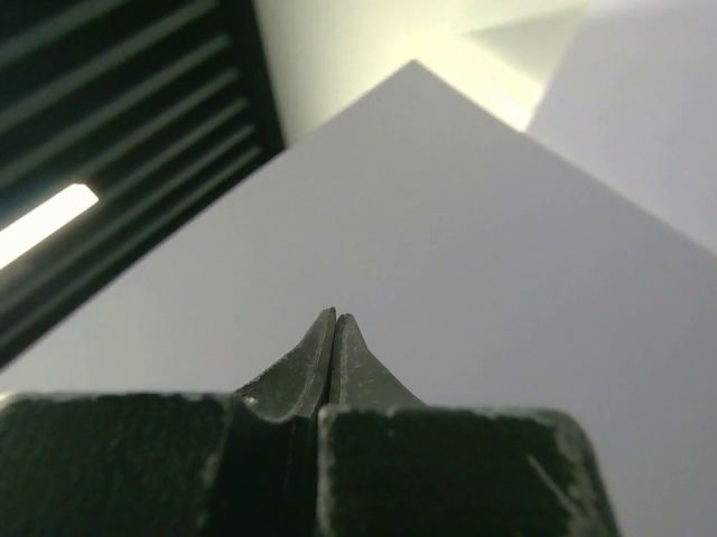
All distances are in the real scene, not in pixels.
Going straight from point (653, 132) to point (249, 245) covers 76.6 centimeters.
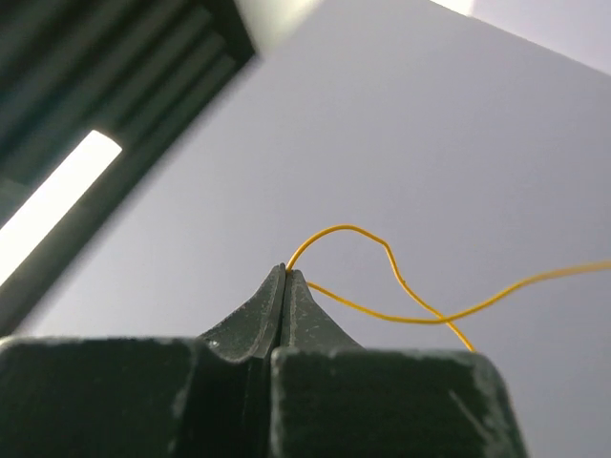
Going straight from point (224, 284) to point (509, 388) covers 54.7 centimeters.
